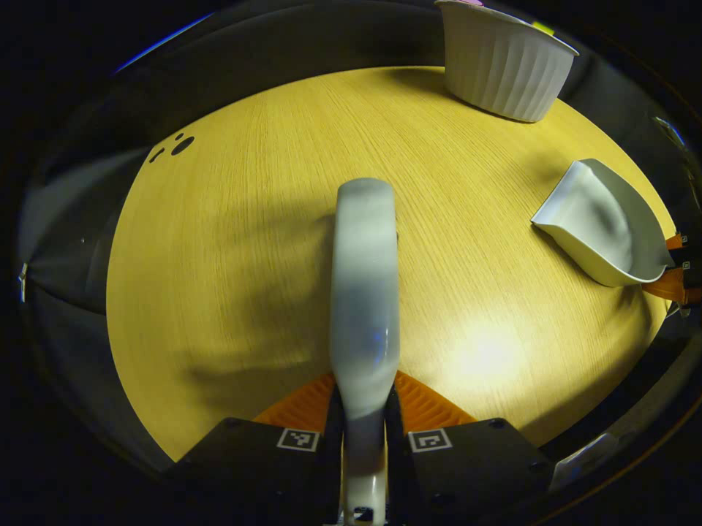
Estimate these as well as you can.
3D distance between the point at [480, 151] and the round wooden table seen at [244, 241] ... 0.23 meters.
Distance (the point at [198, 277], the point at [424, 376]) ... 0.19 meters.
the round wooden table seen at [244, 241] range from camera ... 0.16 meters.
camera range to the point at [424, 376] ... 0.13 meters.
